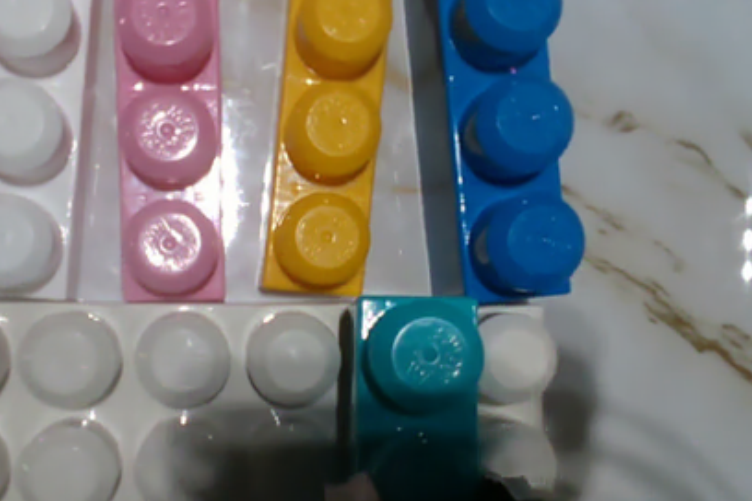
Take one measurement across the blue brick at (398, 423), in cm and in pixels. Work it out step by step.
Actual span: about 3.0 cm
Edge pixels: (351, 422), (476, 426)
Span in the image = sqrt((476 - 351)^2 + (426 - 422)^2) = 125 px
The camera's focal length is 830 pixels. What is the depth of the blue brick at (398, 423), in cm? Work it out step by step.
Depth = focal length * actual span / span in the image = 830 * 3.0 / 125 = 19.9 cm
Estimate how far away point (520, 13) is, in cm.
22.2
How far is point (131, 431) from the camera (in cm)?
24.4
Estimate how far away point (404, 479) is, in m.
0.20
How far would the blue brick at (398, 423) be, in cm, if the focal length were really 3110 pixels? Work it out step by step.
Depth = focal length * actual span / span in the image = 3110 * 3.0 / 125 = 74.6 cm
